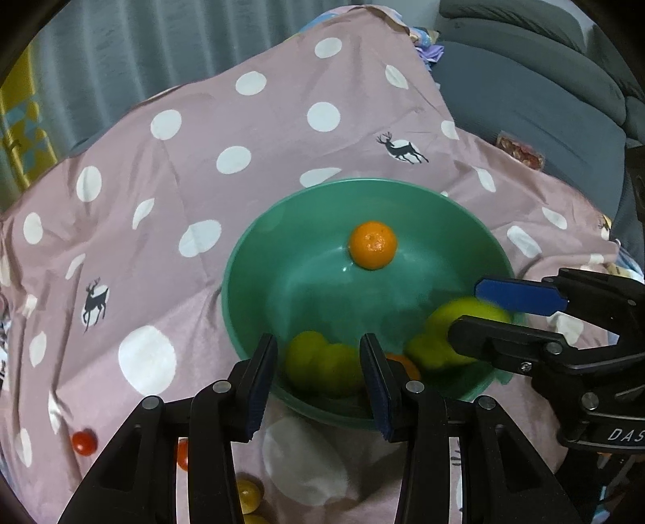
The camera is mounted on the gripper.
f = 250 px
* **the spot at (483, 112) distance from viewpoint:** 402 millimetres.
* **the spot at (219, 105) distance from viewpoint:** 392 millimetres.
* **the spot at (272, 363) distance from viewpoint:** 101 millimetres.
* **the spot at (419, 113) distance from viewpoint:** 416 millimetres.
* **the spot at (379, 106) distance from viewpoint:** 414 millimetres.
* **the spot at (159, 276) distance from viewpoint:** 269 millimetres.
